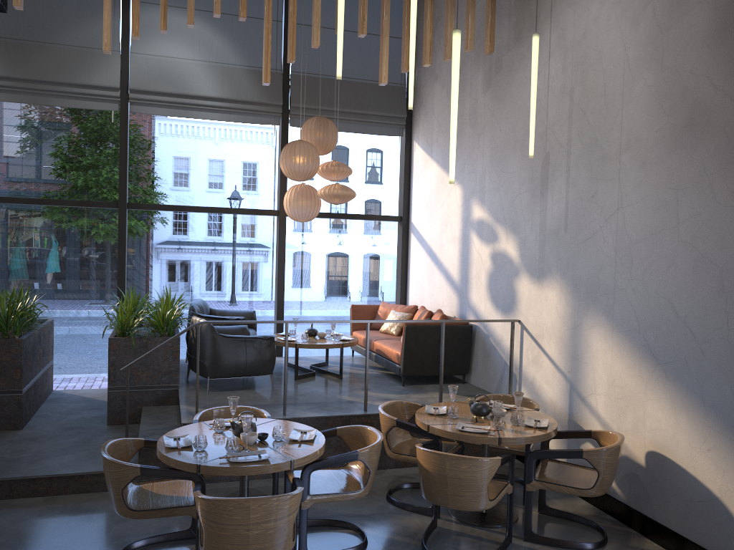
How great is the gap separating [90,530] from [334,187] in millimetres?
4403

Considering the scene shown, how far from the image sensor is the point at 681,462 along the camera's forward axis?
437cm

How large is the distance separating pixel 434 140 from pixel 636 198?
4.02m

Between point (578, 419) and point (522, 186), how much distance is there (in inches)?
92.0

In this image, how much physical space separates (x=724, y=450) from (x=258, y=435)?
299 centimetres

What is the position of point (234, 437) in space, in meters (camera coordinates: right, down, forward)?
(-0.90, 1.09, 4.28)

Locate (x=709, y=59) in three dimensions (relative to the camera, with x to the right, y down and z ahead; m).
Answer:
(2.27, -1.42, 4.20)

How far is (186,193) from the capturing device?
2479 cm

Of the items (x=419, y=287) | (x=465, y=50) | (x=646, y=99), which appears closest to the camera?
(x=646, y=99)

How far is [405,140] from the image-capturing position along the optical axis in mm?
9261

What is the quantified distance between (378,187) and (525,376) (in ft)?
70.4

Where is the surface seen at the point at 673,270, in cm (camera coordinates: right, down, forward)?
(216, -3, 447)

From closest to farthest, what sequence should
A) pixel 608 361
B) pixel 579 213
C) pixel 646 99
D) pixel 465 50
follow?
pixel 646 99
pixel 608 361
pixel 579 213
pixel 465 50

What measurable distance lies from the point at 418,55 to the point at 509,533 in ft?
22.2

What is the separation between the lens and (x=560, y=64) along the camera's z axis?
581 centimetres

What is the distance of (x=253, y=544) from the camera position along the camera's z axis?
10.7 ft

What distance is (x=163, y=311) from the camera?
6.73m

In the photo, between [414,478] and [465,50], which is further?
[465,50]

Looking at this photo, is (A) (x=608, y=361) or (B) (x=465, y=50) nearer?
(A) (x=608, y=361)

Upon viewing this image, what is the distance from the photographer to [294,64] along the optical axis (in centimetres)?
875

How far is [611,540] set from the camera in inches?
181

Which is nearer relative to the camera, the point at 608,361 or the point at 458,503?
the point at 458,503

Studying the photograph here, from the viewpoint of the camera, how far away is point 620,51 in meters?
5.03
